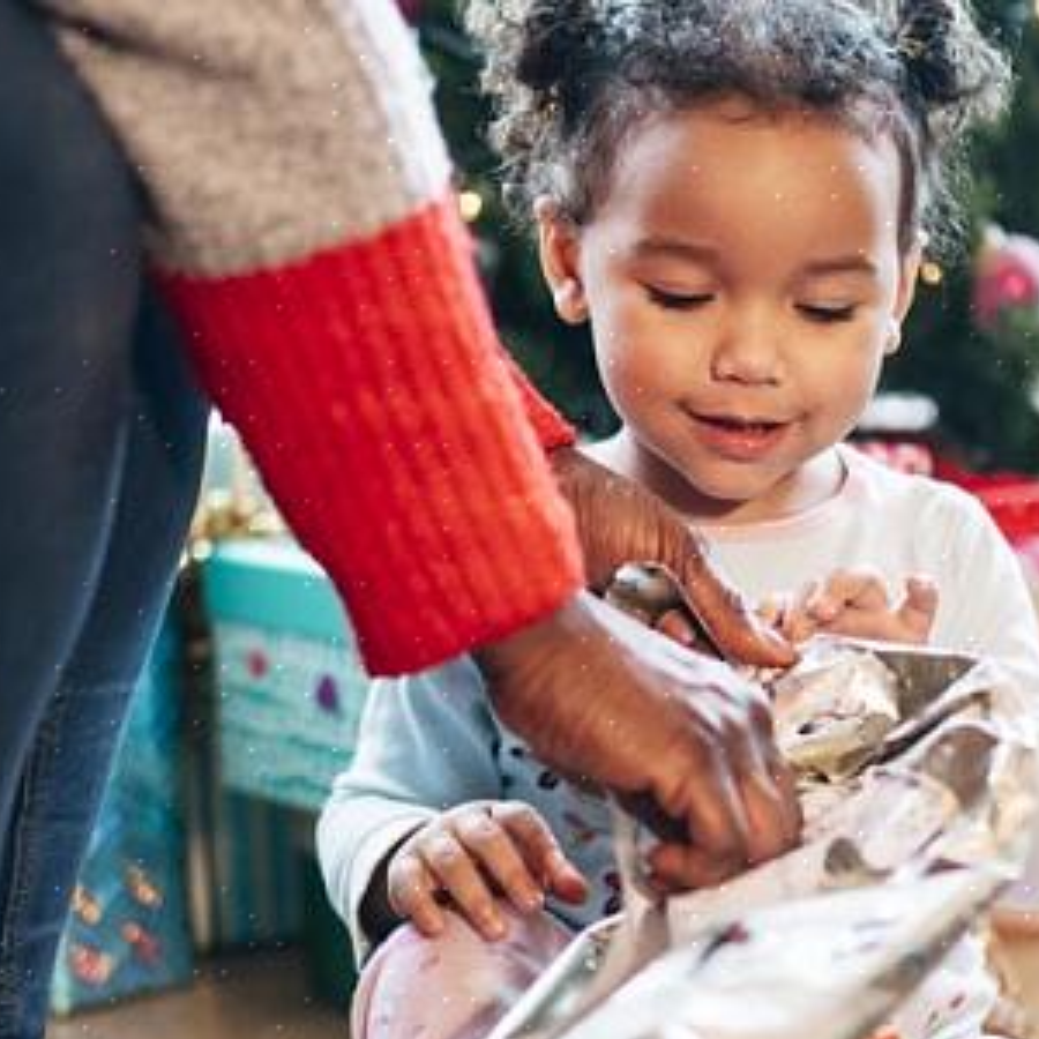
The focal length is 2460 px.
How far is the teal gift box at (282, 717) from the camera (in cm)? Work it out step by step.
Opposite edges: (271, 537), (295, 937)
Real span ≈ 26.9 cm
Apparent span = √((295 - 271)² + (937 - 537)²) = 401 px
Depth = focal length · real span / apparent span = 2460 · 26.9 / 401 = 165.0 cm
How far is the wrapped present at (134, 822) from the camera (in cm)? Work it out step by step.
Opposite edges: (170, 622), (74, 1013)
Real span ≈ 26.6 cm
Apparent span = √((170 - 74)² + (1013 - 622)²) = 403 px
Depth = focal length · real span / apparent span = 2460 · 26.6 / 403 = 162.4 cm
